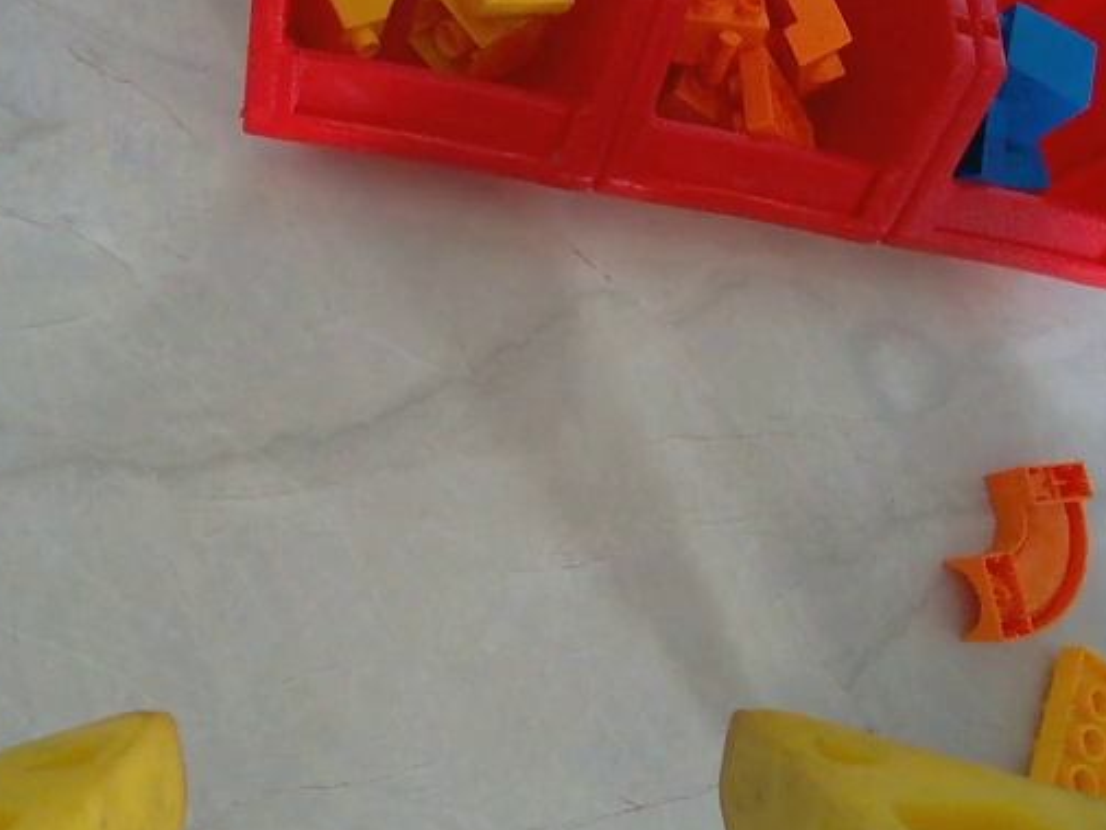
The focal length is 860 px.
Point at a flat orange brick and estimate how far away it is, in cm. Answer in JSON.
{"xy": [1089, 724], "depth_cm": 32.3}
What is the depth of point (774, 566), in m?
0.31
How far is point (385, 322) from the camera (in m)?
0.30
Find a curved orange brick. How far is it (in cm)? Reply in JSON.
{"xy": [1024, 575], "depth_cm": 32.9}
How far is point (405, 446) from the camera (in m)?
0.29
